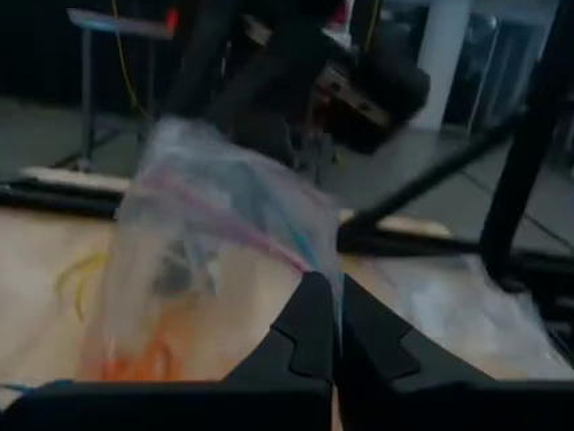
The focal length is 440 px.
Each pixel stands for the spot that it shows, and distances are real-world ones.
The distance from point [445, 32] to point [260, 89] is 525.9 cm.
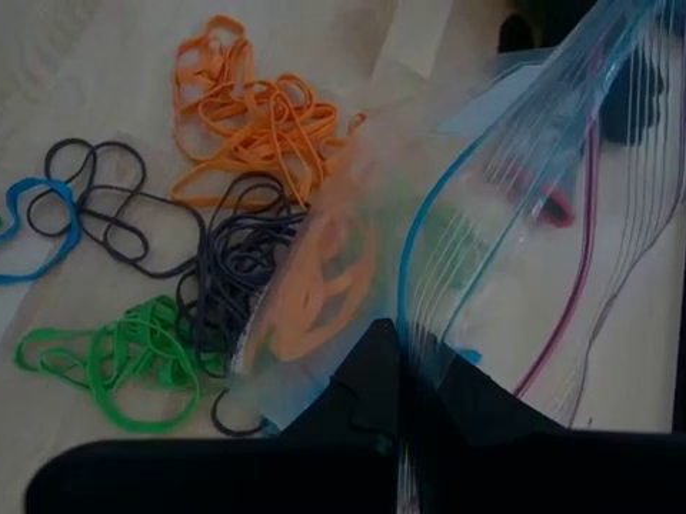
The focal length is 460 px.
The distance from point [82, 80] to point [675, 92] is 54.9 cm.
